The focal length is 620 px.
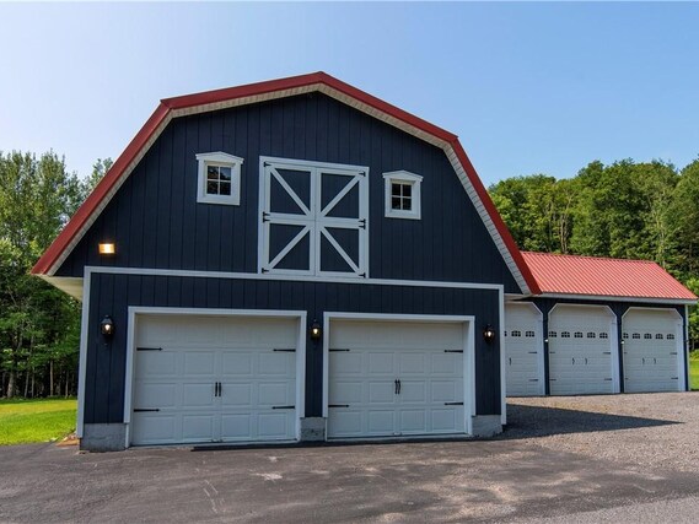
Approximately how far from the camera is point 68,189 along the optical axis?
33.3 meters

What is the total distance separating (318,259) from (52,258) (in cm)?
414

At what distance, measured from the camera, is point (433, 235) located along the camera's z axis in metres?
11.4

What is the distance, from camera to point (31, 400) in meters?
25.2

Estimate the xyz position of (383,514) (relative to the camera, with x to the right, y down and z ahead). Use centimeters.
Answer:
(32, 236, 579)

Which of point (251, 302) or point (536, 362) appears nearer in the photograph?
point (251, 302)

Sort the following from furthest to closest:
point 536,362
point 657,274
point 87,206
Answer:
1. point 657,274
2. point 536,362
3. point 87,206

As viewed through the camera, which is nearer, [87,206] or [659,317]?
[87,206]

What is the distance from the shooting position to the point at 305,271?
1068 centimetres

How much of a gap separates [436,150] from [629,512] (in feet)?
24.7

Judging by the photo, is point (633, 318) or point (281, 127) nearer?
point (281, 127)

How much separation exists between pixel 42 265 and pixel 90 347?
1425 mm

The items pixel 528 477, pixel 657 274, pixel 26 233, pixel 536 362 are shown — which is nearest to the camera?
pixel 528 477

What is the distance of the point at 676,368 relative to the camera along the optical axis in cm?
2129

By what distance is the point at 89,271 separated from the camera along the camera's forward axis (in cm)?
965

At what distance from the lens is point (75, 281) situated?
10.1 metres

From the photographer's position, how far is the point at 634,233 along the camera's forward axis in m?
44.4

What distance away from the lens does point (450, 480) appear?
23.9ft

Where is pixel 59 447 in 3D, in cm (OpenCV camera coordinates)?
(-460, 294, 998)

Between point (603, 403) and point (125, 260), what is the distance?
42.2 ft

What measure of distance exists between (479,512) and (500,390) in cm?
593

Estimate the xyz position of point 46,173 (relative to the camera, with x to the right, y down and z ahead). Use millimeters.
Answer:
(-15722, -4588, 32651)

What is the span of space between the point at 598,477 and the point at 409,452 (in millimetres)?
2951
